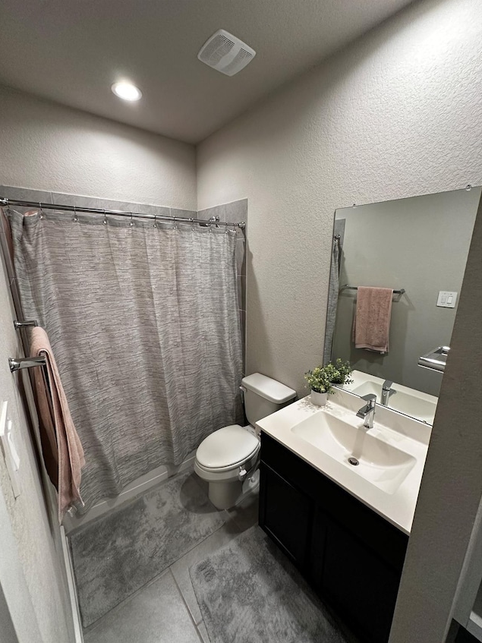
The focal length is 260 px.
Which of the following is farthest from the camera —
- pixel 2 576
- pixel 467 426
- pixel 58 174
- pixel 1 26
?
pixel 58 174

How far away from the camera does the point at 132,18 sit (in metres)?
1.06

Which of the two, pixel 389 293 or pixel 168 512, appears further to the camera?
pixel 168 512

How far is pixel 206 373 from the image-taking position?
1.99 meters

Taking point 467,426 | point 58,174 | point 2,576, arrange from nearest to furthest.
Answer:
point 2,576 < point 467,426 < point 58,174

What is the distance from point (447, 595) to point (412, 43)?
174 cm

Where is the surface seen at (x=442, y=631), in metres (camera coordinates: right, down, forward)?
(0.42, 0.65, 0.54)

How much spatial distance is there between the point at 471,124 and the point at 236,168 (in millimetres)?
1319

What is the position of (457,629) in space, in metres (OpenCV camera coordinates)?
(0.49, 0.69, 0.58)

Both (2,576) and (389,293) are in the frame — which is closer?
(2,576)

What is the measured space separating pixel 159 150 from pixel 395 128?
5.42 feet

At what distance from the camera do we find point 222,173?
77.4 inches

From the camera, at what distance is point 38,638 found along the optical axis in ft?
1.58

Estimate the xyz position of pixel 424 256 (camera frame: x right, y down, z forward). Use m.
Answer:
(0.79, -0.28, 1.11)

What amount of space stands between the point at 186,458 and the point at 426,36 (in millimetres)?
2671

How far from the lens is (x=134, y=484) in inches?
71.1

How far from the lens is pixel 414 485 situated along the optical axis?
97cm

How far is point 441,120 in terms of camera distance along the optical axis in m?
0.97

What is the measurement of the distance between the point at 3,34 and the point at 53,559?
2.13 m

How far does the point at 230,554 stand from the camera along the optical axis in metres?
1.44

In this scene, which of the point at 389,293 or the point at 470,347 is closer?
the point at 470,347

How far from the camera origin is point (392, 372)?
1.28 metres

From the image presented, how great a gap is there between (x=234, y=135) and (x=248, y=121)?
151 millimetres
